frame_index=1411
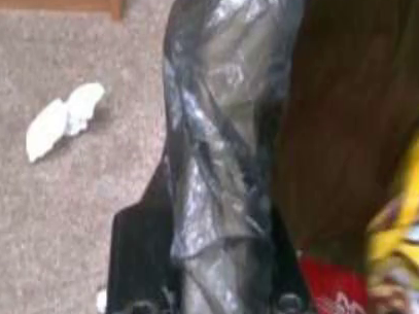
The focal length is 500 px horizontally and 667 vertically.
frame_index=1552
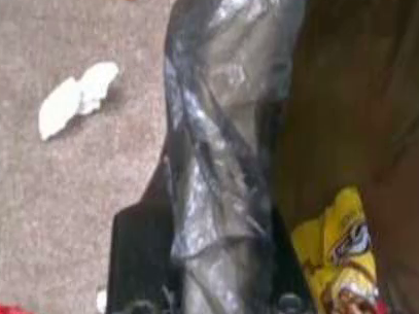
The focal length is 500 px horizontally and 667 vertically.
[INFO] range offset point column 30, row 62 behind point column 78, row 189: 0.102 m
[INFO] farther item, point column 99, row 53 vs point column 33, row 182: point column 99, row 53
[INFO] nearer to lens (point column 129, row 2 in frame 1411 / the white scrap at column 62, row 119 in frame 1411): the white scrap at column 62, row 119 in frame 1411
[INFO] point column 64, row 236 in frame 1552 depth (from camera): 0.559 m
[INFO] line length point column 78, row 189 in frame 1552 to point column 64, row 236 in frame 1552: 0.052 m
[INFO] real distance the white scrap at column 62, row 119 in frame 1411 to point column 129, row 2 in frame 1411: 0.226 m
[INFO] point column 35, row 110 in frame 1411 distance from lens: 0.673 m
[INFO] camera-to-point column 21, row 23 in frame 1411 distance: 0.761 m
